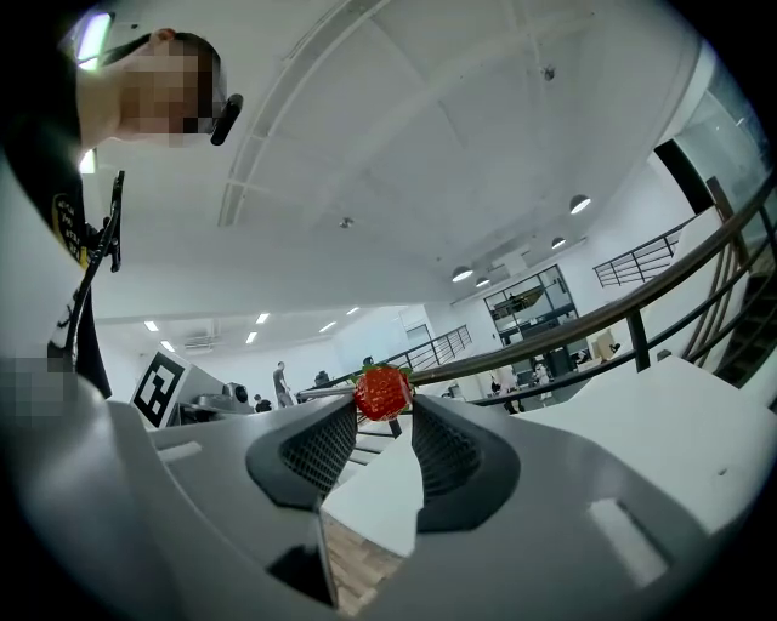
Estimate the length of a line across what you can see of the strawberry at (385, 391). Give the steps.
Real size ≈ 3.1 cm
Edges: (372, 419), (397, 368)
Apparent size = √((397 − 372)² + (419 − 368)²) = 57 px
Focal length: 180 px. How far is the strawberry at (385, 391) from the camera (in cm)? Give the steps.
Depth = focal length × real size / apparent size = 180 × 3.1 / 57 = 9.8 cm
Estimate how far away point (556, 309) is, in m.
5.523
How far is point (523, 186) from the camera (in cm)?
335.9
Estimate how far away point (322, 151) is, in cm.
194.2
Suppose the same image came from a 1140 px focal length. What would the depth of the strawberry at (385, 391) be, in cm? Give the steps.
Depth = focal length × real size / apparent size = 1140 × 3.1 / 57 = 62.0 cm
